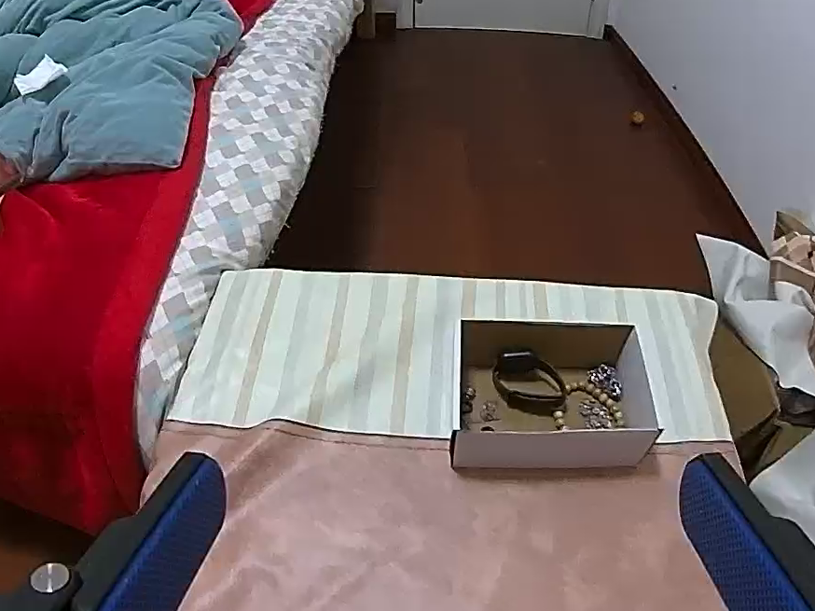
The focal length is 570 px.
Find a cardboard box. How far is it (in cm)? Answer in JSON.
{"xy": [525, 439], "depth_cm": 46.2}
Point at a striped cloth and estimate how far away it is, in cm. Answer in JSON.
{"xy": [328, 351], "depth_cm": 58.7}
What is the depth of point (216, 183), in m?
0.735
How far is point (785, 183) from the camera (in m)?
1.195
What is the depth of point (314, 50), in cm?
112.5
